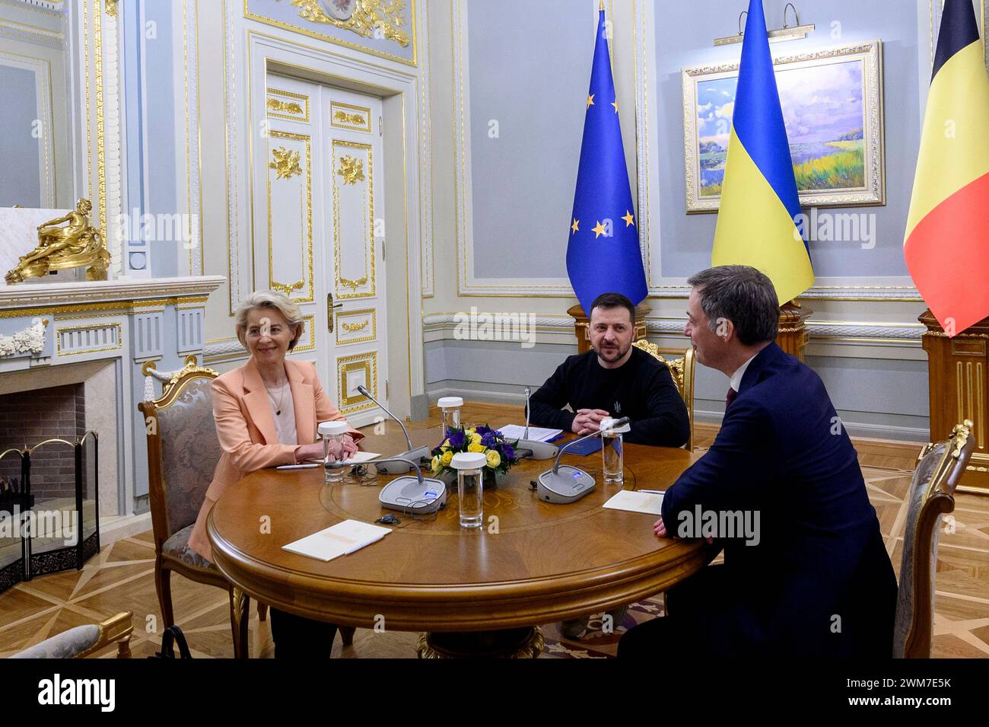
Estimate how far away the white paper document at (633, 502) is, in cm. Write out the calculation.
Edge pixels: (603, 504), (661, 510)
Real size across the line of sight ≈ 13.0 cm
Size in the image = √((661 − 603)² + (510 − 504)²) = 58 px
Focal length ≈ 800 px
Depth = focal length × real size ÷ size in the image = 800 × 13.0 ÷ 58 = 179.3 cm
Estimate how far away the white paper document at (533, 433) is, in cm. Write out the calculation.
Edge pixels: (497, 429), (559, 437)
Real size across the line of sight ≈ 19.8 cm
Size in the image = √((559 − 497)² + (437 − 429)²) = 63 px
Depth = focal length × real size ÷ size in the image = 800 × 19.8 ÷ 63 = 251.4 cm
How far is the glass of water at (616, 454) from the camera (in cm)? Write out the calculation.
Edge pixels: (614, 418), (614, 484)
Real size across the line of sight ≈ 16.5 cm
Size in the image = 484 − 418 = 66 px
Depth = focal length × real size ÷ size in the image = 800 × 16.5 ÷ 66 = 200.0 cm
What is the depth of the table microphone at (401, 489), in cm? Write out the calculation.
Edge pixels: (367, 461), (443, 505)
Real size across the line of sight ≈ 20.4 cm
Size in the image = √((443 − 367)² + (505 − 461)²) = 88 px
Depth = focal length × real size ÷ size in the image = 800 × 20.4 ÷ 88 = 185.5 cm
